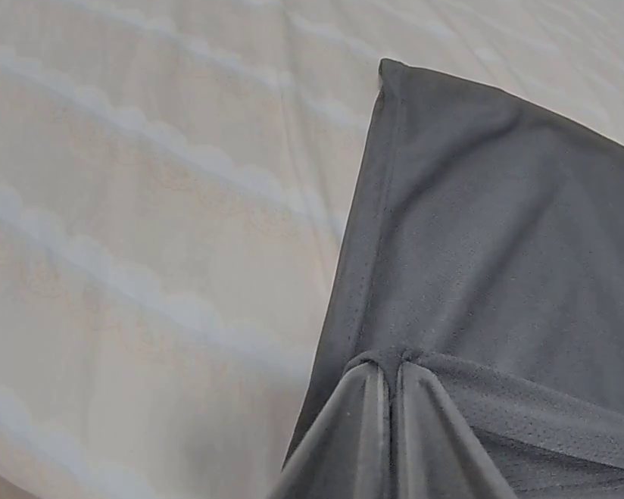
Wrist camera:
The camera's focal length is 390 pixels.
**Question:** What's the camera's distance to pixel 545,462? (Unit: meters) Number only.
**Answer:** 0.152

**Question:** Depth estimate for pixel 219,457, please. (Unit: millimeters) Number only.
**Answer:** 156

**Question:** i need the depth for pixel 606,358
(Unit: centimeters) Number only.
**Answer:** 19.1

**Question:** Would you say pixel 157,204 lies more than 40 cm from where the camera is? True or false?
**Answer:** false

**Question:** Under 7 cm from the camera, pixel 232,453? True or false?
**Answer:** false

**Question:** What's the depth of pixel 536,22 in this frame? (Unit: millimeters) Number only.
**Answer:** 364

